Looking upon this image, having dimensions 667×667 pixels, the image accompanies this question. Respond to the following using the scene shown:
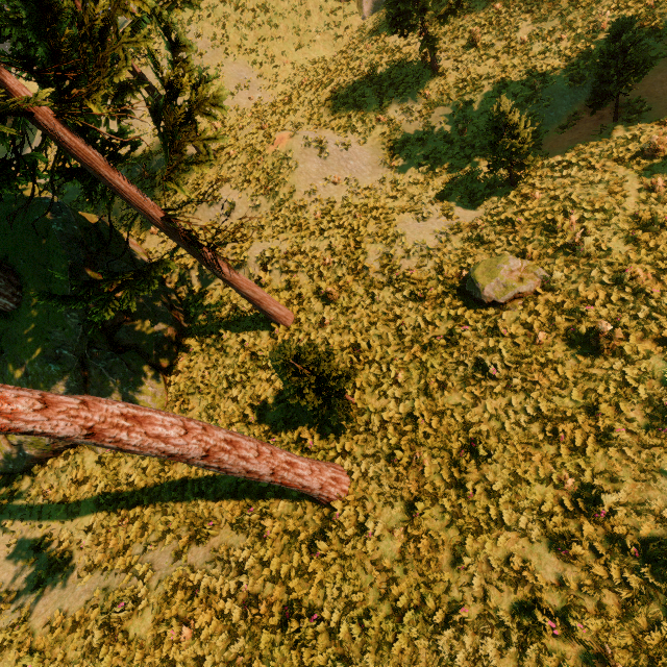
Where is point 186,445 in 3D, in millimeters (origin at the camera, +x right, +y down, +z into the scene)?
(-2277, 1730, 5148)

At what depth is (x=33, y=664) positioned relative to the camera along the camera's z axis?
8125 millimetres

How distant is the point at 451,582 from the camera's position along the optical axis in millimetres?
6488

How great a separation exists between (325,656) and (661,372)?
9422 millimetres

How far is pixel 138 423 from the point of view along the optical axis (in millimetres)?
4613

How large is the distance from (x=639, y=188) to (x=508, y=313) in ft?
21.7

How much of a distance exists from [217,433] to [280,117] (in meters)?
20.1

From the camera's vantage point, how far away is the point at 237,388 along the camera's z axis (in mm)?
11938

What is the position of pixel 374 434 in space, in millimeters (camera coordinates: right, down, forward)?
(1148, 2804, 9297)

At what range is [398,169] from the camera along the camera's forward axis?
16.1 metres

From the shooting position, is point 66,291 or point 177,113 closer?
point 177,113

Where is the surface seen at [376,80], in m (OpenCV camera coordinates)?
(2.39, -13.98, 18.45)

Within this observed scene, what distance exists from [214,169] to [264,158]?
3172mm

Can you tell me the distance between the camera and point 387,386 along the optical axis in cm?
997

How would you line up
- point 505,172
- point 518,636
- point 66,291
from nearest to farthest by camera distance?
point 518,636
point 66,291
point 505,172

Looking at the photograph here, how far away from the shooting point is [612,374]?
314 inches

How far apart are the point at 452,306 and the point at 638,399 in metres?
5.06

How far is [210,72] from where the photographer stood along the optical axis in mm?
23781

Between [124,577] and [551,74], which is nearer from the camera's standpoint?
[124,577]

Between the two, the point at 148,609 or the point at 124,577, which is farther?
the point at 124,577

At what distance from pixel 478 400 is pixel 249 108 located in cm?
2413

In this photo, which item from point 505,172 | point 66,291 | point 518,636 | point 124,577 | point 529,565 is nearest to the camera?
point 518,636

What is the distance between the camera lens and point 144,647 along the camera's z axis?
781 centimetres
